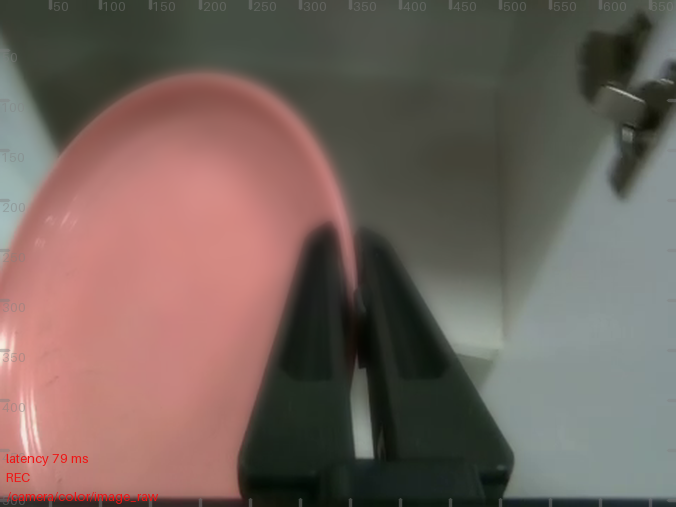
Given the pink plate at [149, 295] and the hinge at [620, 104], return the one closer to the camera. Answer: pink plate
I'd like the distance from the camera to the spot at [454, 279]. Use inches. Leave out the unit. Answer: 17.5
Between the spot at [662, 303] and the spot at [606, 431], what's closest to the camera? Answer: spot at [662, 303]
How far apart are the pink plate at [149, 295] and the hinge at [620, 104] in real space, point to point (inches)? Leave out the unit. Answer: 8.8
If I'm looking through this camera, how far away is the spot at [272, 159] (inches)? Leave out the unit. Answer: 6.1
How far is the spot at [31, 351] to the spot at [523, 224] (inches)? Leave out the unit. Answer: 14.0
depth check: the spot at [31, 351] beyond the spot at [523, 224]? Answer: Nope
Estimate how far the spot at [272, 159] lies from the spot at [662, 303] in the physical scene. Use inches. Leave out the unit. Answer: 6.5
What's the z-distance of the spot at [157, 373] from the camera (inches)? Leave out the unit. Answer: 6.6
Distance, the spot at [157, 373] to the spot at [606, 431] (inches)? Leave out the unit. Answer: 8.2
